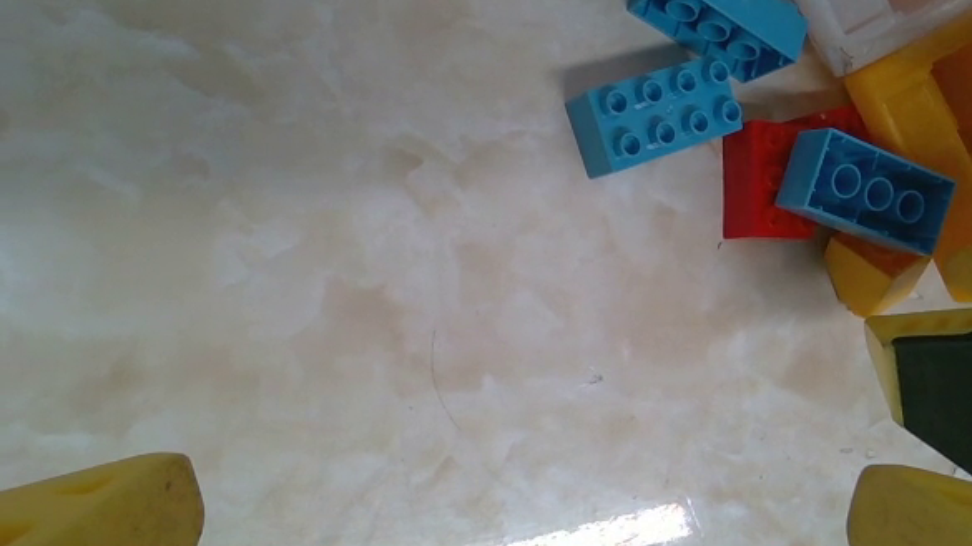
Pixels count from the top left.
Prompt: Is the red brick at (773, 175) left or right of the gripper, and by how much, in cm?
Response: 10.1 cm right or so.

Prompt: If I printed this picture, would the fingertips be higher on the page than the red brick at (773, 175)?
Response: No.

